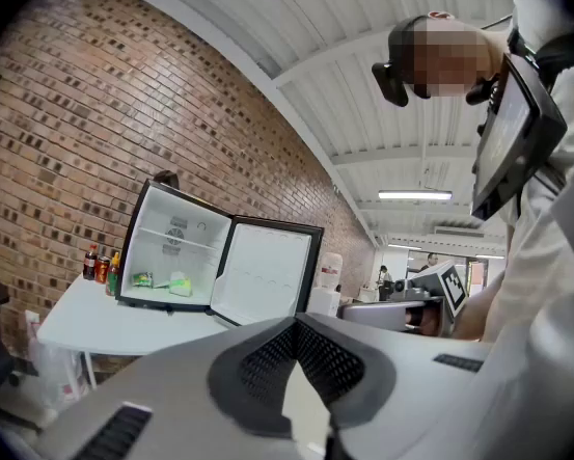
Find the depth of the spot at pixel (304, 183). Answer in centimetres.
About 172 cm
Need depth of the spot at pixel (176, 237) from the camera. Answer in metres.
About 0.70 m
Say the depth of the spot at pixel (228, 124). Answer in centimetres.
About 98 cm
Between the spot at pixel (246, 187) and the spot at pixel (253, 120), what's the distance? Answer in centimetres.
About 57 cm
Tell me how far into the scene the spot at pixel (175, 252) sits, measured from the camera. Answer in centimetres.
About 70 cm
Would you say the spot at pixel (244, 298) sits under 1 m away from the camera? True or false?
True
